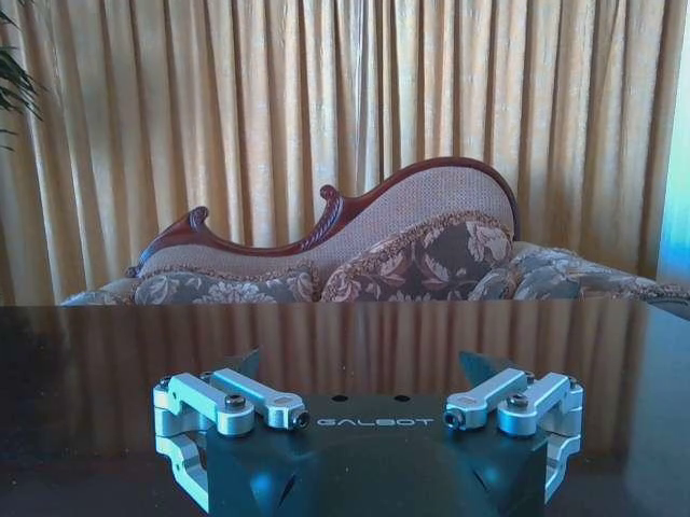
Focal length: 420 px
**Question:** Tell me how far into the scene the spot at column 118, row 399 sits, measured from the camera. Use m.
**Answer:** roughly 0.375 meters

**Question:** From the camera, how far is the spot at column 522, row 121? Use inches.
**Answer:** roughly 89.2 inches

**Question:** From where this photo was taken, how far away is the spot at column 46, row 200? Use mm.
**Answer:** roughly 2328 millimeters

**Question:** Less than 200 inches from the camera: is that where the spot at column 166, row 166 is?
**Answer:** yes

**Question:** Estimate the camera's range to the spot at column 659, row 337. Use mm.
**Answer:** roughly 489 millimeters

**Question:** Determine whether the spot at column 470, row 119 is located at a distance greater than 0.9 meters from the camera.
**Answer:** yes

